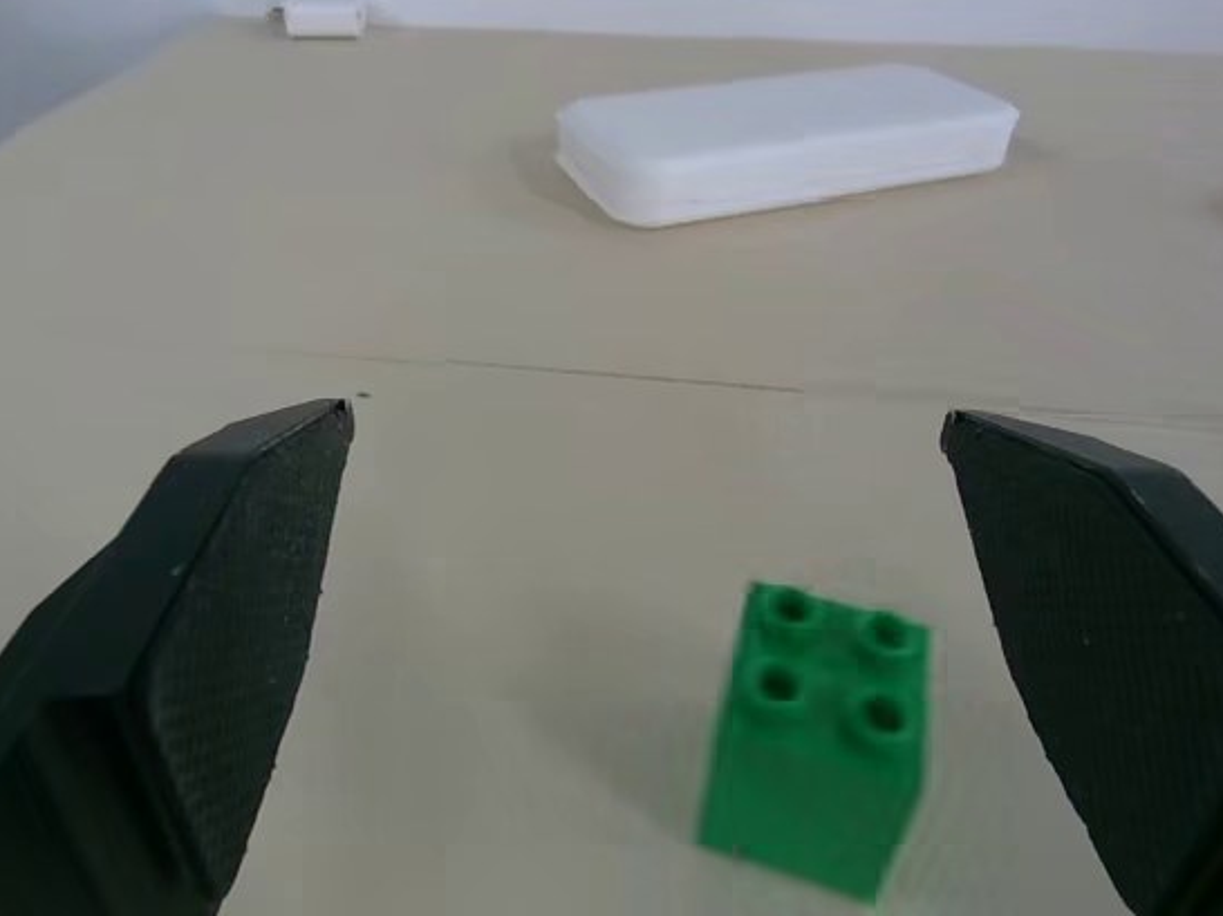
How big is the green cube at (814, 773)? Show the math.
Physical size ≈ 4.9 cm
Endpoints: (791, 874), (855, 606)
Apparent size = √((855 − 791)² + (874 − 606)²) = 276 px
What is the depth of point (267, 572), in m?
0.075
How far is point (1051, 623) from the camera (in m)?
0.080
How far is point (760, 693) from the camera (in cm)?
14.3
